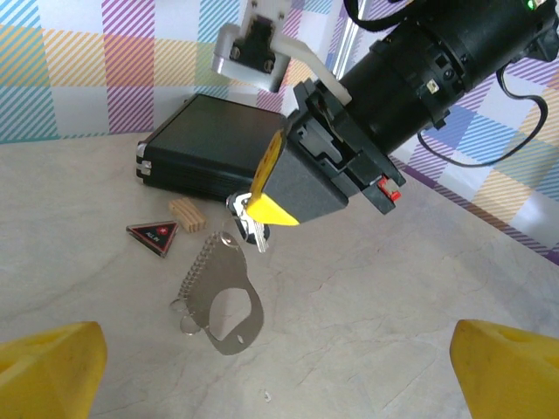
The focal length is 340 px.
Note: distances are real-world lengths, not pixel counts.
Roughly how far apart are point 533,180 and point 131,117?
2.664 ft

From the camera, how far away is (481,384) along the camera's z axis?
0.081m

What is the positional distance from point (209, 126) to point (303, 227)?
247mm

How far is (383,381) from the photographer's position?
13.66 inches

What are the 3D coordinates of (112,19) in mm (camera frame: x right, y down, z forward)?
(-270, -319, 565)

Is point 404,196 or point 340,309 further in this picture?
point 404,196

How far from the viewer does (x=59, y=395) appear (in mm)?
76

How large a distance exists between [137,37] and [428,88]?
1.920 feet

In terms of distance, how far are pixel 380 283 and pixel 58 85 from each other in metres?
0.601

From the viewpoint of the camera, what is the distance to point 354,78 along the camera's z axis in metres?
0.198

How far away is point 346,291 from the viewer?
43.8 centimetres

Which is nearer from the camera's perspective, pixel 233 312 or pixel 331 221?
pixel 233 312

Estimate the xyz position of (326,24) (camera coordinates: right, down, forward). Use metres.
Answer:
(0.131, -0.470, 0.861)

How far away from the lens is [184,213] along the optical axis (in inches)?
18.69

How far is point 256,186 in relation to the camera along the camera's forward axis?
239 millimetres

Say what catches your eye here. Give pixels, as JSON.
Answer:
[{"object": "keyring", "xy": [223, 297]}]

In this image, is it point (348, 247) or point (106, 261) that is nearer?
point (106, 261)

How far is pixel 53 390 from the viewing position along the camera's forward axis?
74 mm
